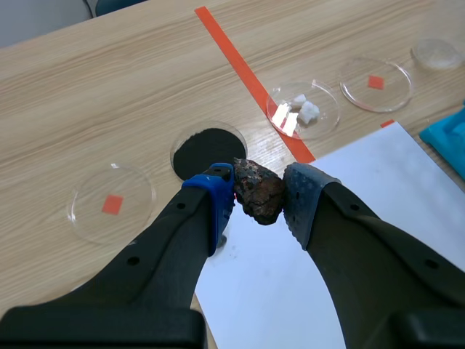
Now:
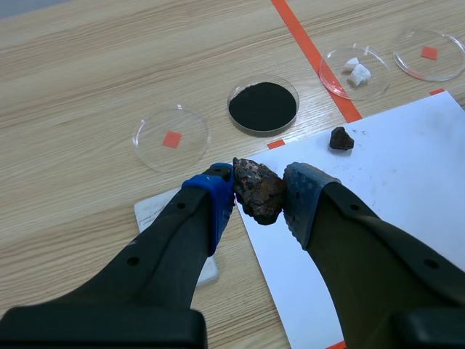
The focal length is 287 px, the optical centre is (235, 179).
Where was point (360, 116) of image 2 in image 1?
[313, 158]
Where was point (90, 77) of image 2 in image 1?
[18, 138]
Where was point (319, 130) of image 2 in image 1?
hidden
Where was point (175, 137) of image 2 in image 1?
[116, 201]
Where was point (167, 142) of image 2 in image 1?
[107, 209]
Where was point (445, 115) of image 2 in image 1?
[397, 149]
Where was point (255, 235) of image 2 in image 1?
[210, 311]
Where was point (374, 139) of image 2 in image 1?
hidden
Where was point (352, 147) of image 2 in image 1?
hidden
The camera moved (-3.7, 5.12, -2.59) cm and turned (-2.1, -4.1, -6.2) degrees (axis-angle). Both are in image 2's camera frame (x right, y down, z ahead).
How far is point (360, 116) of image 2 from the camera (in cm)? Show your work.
Same point in image 1: (313, 158)
Lens distortion: small
With the camera's turn undone = (313, 158) rotated by (2.1, 4.1, 6.2) degrees = (338, 157)
Disparity in y = 157 - 116 = 41 px
Pixels from centre = 157 - 179 = -22 px
Depth = (focal length * move down - pixels from centre * move ahead) / disparity = (287 * 5.12 - (-22) * (-2.59)) / 41 = (1469.44 - 56.98) / 41 = 1412.46 / 41 = 34.5 cm
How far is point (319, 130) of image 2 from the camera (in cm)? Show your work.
Same point in image 1: hidden, so can't triangulate
Depth by eye ~ 34.2 cm
